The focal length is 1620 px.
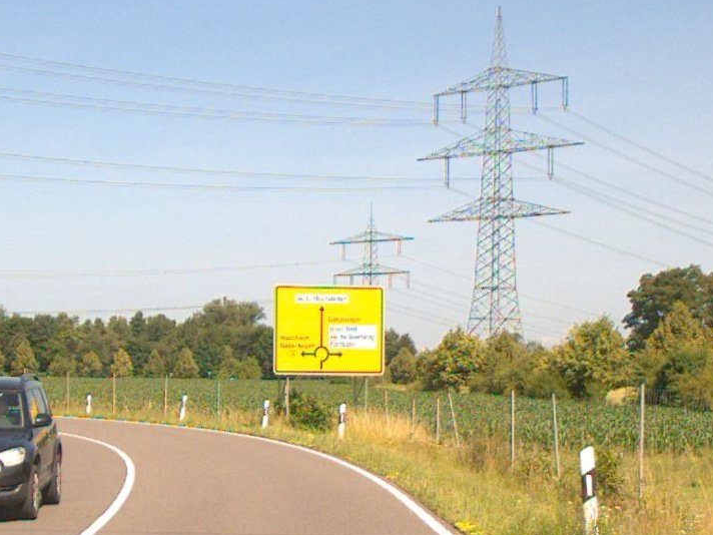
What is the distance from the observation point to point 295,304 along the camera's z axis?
163 feet

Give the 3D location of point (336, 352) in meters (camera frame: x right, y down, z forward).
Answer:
(-0.60, 2.48, 50.04)

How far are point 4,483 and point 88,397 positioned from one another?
1965 inches

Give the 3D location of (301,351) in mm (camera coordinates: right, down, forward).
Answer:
(-1700, 2442, 49803)

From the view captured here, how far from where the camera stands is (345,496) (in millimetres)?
21746

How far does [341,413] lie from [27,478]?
69.8ft

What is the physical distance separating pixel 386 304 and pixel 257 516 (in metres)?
31.9

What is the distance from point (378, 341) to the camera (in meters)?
50.4

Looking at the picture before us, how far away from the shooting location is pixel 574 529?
1469 centimetres

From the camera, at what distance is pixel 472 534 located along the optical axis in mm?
16475

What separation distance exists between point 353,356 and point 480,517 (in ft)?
107

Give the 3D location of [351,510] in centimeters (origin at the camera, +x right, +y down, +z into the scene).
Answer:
(-6, 279, 1939)

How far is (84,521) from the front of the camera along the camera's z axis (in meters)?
18.1

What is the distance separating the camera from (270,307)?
49247 millimetres

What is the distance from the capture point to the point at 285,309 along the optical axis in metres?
49.6

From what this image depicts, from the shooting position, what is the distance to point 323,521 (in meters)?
18.0

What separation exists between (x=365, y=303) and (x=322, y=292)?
54.8 inches
